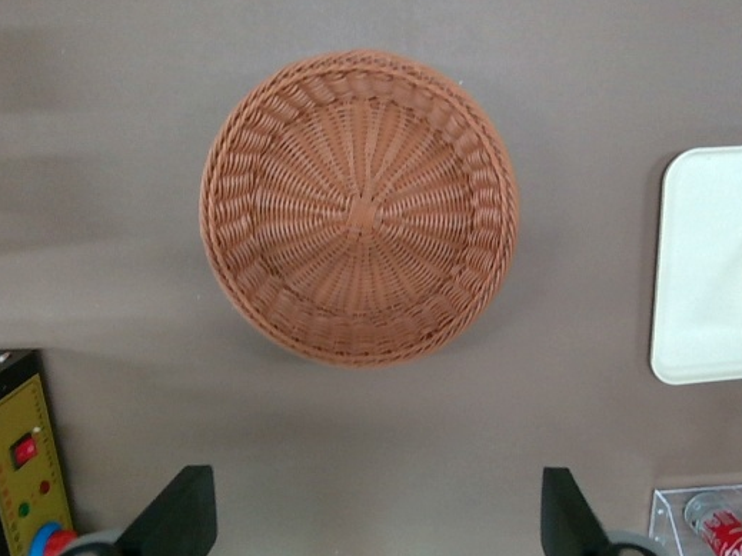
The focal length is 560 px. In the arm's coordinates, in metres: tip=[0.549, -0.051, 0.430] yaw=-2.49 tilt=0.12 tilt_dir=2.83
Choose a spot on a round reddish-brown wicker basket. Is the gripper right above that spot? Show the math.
Round reddish-brown wicker basket: at (359, 207)
Going straight down, the gripper lands at: (381, 243)
Error right in the image ≈ -0.021 m
Error up in the image ≈ 0.037 m
Image right, in the arm's axes = (cos(yaw), sin(yaw)) = (cos(-2.49), sin(-2.49)) = (-0.795, -0.606)
Image up, in the arm's axes = (-sin(yaw), cos(yaw)) = (0.606, -0.795)
Move = error right × image right + error up × image up = -0.021 × (-0.795, -0.606) + 0.037 × (0.606, -0.795) = (0.039, -0.017) m
Goal = tip + move = (0.549, -0.051) + (0.039, -0.017) = (0.588, -0.068) m
Length of the move = √(0.039² + (-0.017)²) = 0.043 m
Lined up (within 0.02 m)? 0.043 ≥ 0.02, so no
